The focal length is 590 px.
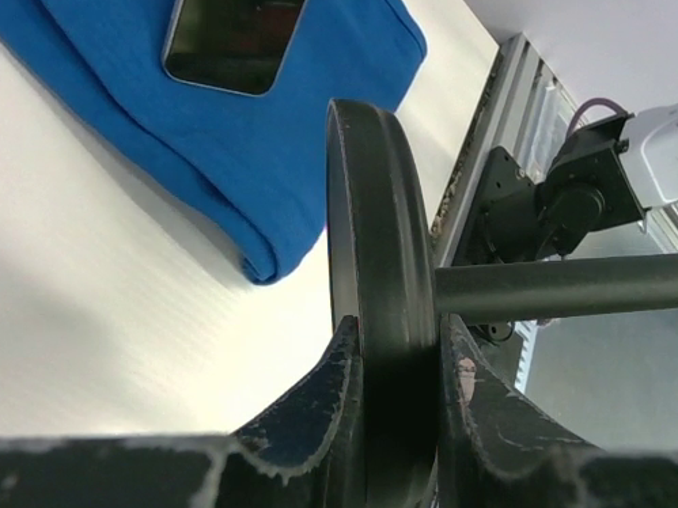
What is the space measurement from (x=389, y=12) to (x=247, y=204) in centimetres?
25.6

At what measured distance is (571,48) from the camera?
26.45 inches

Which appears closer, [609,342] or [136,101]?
[136,101]

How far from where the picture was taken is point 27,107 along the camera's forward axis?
30.6cm

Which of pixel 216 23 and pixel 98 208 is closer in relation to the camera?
pixel 98 208

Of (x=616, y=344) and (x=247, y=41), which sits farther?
(x=616, y=344)

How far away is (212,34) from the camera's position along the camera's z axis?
0.34 m

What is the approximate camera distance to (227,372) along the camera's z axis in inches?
13.02

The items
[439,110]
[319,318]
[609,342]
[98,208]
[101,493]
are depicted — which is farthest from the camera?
[609,342]

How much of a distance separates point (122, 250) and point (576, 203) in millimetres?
302

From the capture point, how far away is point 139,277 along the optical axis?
1.037 ft

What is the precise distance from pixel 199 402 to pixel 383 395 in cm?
21.8

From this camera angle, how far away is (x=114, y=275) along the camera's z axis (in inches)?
12.16

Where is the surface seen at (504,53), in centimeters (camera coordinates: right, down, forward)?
(19.9, -24.0, 68.1)

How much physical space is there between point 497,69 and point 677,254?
1.739 feet

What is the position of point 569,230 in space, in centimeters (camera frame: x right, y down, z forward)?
(17.5, -1.8, 42.7)

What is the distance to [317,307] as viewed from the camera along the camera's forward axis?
38.2cm

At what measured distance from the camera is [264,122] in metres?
0.37

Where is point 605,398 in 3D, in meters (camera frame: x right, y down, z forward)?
(0.272, 0.148, 0.571)

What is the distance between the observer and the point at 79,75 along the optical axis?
0.32 m

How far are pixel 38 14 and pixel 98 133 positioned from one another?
0.06m

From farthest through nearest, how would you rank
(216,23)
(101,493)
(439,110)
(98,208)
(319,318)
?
1. (439,110)
2. (319,318)
3. (216,23)
4. (98,208)
5. (101,493)

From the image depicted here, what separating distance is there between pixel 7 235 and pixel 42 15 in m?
0.12
